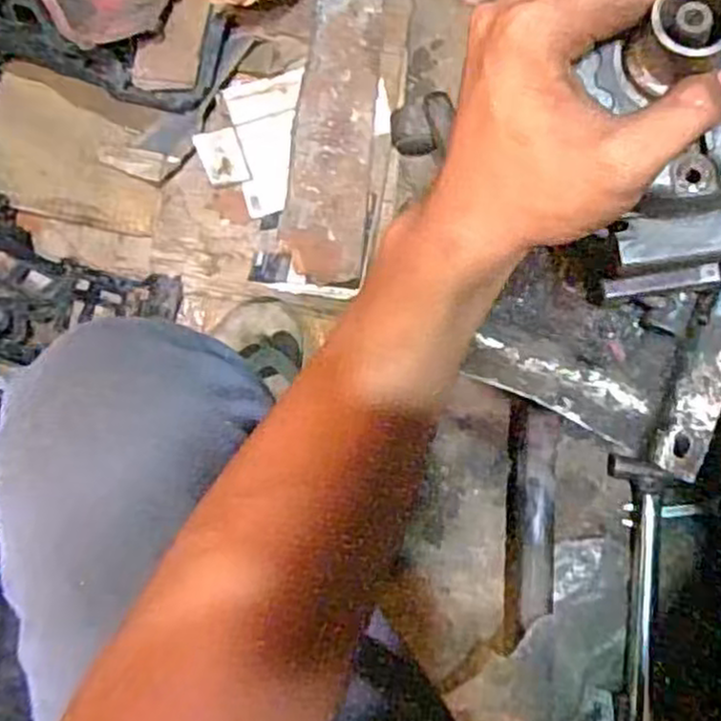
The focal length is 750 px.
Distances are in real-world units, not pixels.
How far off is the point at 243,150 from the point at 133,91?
6.09 inches

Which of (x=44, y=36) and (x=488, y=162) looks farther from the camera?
(x=44, y=36)

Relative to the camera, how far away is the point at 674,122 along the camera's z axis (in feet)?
0.77

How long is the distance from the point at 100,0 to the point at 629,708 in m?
0.90

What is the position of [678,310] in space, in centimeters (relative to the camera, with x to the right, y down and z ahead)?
(16.8, -2.7, 37.9)

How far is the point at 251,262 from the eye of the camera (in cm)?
80.9

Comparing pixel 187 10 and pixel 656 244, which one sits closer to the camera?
pixel 656 244

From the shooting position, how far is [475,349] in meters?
0.41

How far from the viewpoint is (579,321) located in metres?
0.40

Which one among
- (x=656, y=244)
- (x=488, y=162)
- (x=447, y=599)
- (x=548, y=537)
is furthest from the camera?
(x=447, y=599)

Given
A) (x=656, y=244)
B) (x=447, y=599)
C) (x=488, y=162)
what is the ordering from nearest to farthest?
(x=488, y=162) < (x=656, y=244) < (x=447, y=599)

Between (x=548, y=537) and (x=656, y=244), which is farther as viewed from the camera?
(x=548, y=537)

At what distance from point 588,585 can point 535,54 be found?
60.6 centimetres

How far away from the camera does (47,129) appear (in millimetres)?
816

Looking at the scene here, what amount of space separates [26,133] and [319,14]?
1.120 ft

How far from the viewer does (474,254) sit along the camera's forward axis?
27.3 cm

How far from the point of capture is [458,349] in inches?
11.47

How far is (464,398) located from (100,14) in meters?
0.58

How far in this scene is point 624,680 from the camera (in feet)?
2.38

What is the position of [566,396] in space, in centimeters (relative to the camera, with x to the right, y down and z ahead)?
(11.1, 1.8, 39.5)

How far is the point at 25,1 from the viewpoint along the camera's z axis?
0.80 meters

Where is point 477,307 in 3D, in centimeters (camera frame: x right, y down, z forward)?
(4.6, -2.2, 28.9)

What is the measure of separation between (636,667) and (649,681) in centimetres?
1.5
